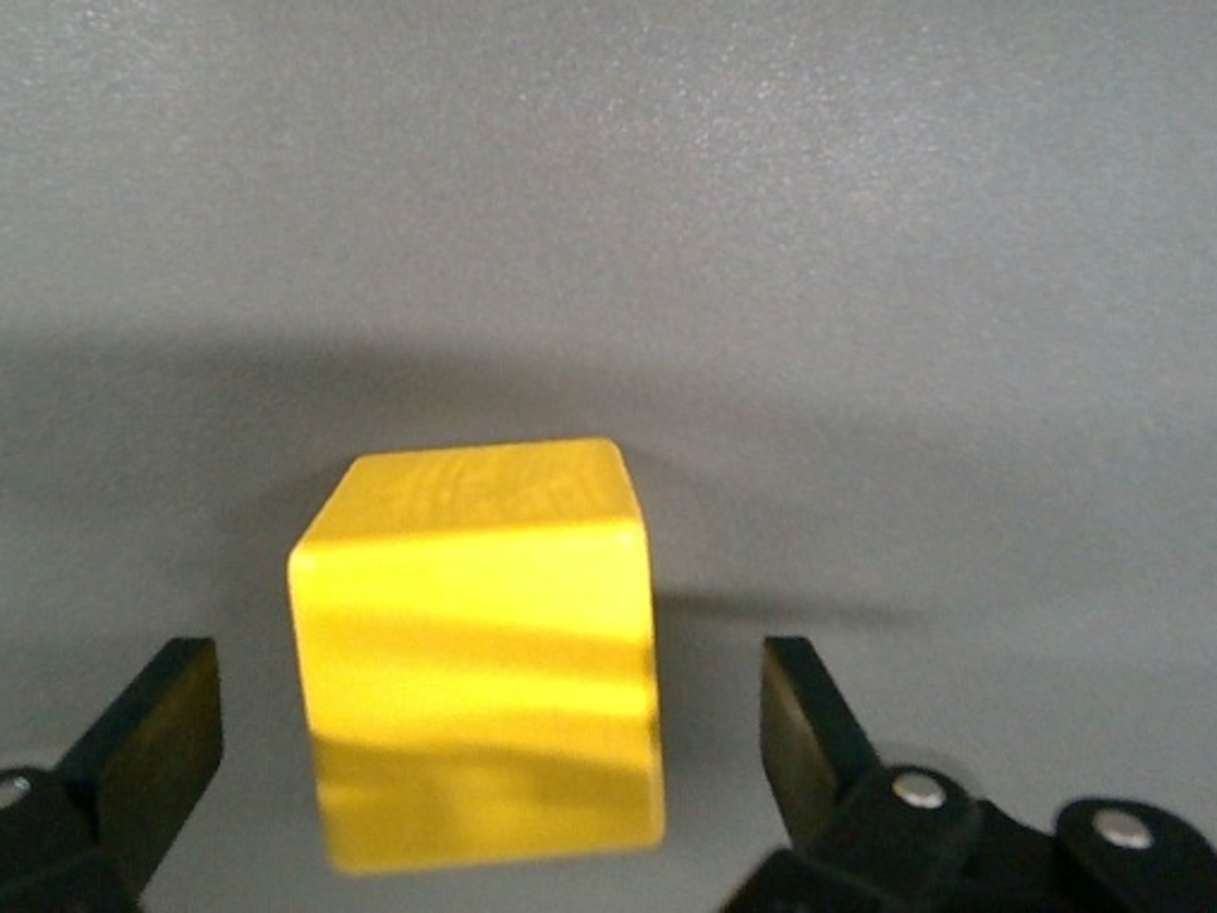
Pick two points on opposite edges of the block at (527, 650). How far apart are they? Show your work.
Physical size ≈ 4.4 cm
Opposite edges: (300, 672), (655, 638)
Size in pixels = √((655 − 300)² + (672 − 638)²) = 357 px
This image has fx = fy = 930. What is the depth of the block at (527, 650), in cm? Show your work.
Depth = focal length × physical size ÷ size in pixels = 930 × 4.4 ÷ 357 = 11.5 cm
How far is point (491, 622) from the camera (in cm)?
11.5
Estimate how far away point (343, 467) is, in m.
0.171
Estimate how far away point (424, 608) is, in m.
0.115
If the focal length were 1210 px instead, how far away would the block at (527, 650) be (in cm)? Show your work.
Depth = focal length × physical size ÷ size in pixels = 1210 × 4.4 ÷ 357 = 14.9 cm
